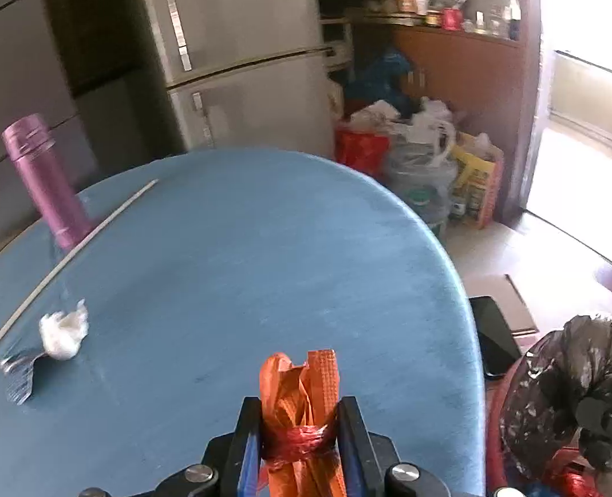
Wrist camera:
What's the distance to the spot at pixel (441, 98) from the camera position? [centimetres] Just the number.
134
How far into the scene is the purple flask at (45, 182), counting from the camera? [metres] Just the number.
0.41
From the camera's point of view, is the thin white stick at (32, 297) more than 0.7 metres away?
no
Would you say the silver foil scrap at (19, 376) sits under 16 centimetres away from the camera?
no
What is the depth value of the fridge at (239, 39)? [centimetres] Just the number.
83
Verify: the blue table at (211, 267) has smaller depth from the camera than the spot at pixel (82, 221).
yes
